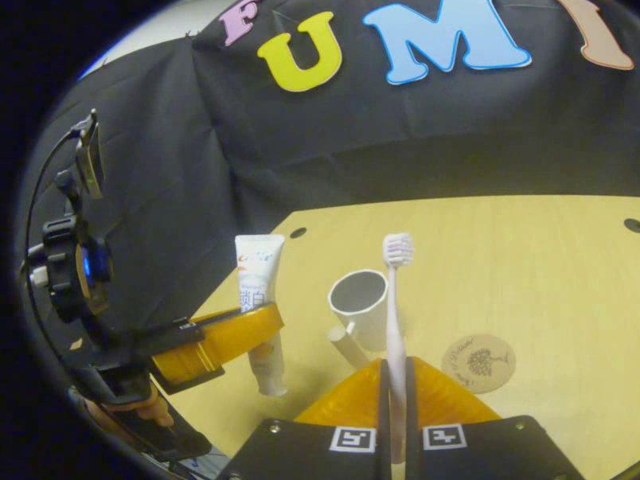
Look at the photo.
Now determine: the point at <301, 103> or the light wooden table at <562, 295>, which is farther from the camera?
point at <301, 103>
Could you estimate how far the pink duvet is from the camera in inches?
Not in frame.
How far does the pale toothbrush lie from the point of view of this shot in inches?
4.9
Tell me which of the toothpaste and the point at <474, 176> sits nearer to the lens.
toothpaste
